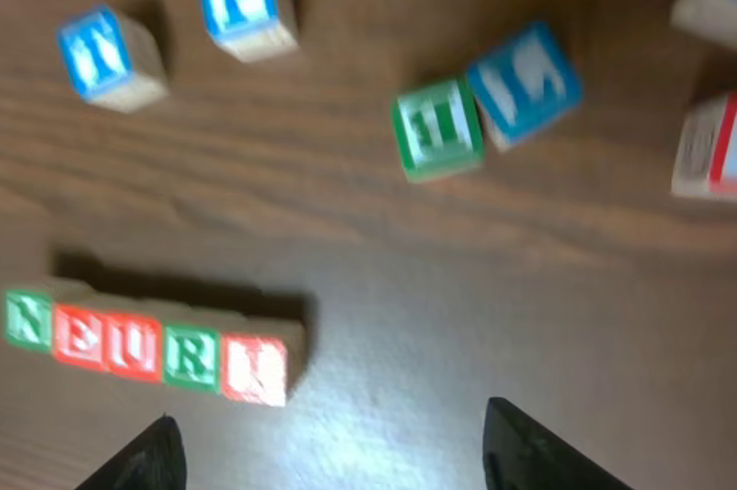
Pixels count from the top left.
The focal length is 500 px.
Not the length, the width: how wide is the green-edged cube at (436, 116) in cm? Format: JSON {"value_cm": 2.9}
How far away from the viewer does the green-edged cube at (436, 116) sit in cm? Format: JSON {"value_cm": 18.4}
